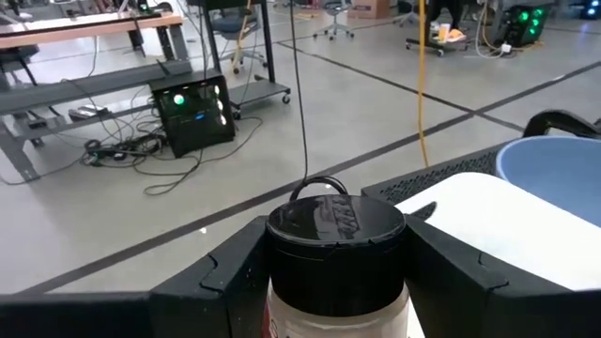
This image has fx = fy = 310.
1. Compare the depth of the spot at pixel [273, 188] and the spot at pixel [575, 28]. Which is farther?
Between the spot at pixel [273, 188] and the spot at pixel [575, 28], the more distant from the lens is the spot at pixel [575, 28].
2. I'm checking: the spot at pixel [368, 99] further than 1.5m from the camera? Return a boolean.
True
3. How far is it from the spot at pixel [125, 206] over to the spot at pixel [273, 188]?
Measured in 3D, the distance from the spot at pixel [125, 206] to the spot at pixel [273, 188] is 0.84m.
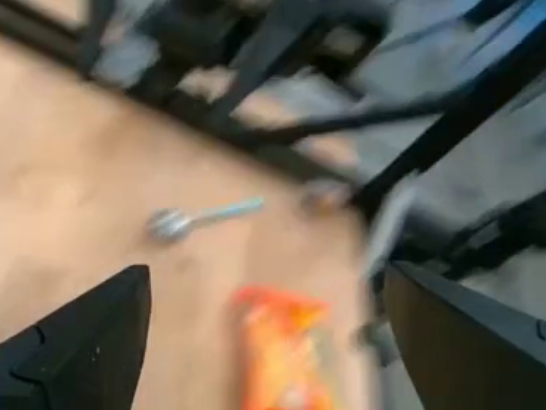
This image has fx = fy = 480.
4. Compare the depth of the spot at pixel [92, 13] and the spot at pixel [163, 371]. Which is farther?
Between the spot at pixel [92, 13] and the spot at pixel [163, 371], the more distant from the lens is the spot at pixel [163, 371].
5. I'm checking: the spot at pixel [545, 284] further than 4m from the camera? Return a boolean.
False
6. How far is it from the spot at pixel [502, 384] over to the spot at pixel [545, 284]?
Measured in 3D, the distance from the spot at pixel [502, 384] to the spot at pixel [545, 284] is 3.31m.
